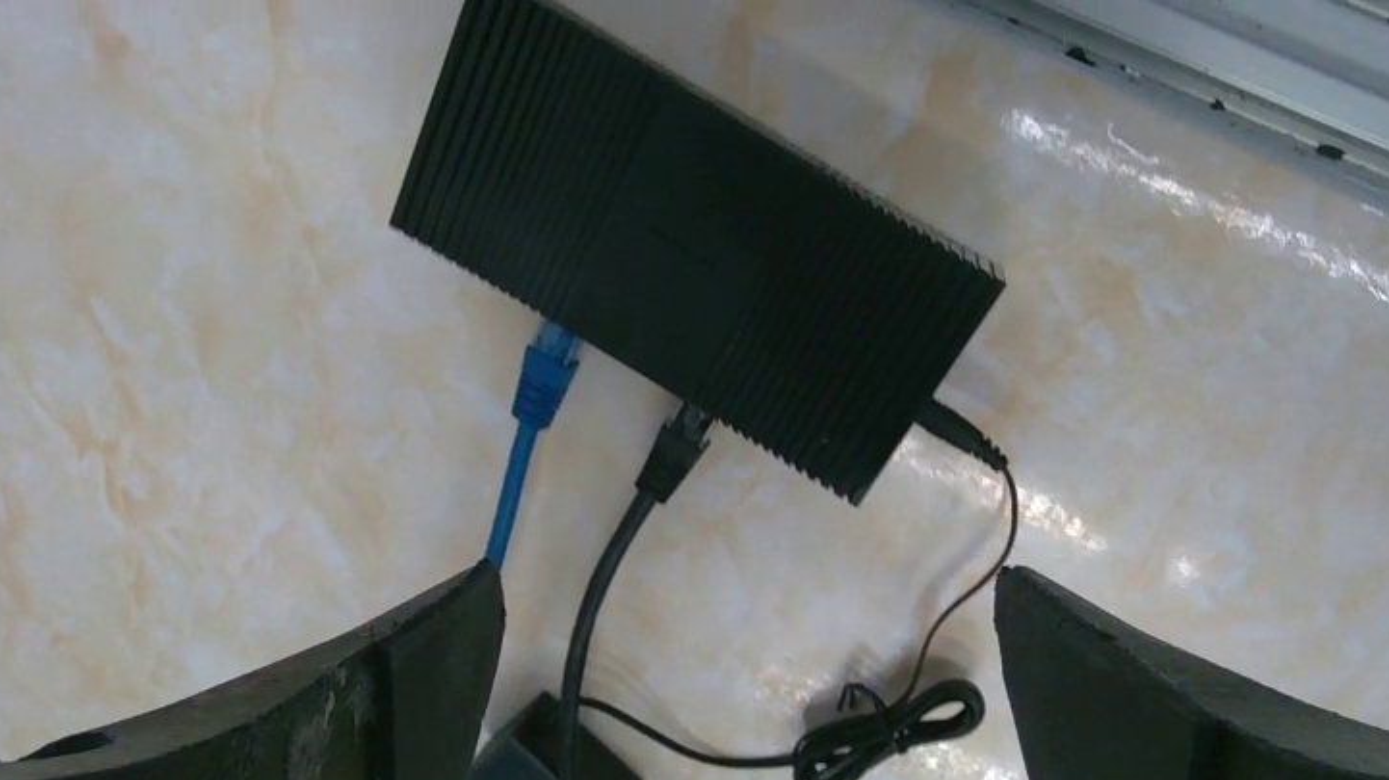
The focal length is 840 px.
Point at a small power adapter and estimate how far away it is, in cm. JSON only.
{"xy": [515, 765], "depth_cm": 26.5}
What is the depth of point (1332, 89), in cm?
18.6
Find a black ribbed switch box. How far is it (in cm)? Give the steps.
Position in the image: (628, 207)
Edges: (436, 89), (934, 390)
Apparent size = √((934 - 436)² + (390 - 89)²) = 582 px
Actual size ≈ 13.8 cm
Distance from the camera = focal length · actual size / apparent size = 840 · 13.8 / 582 = 19.9 cm
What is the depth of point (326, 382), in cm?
26.0
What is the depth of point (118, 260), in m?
0.260
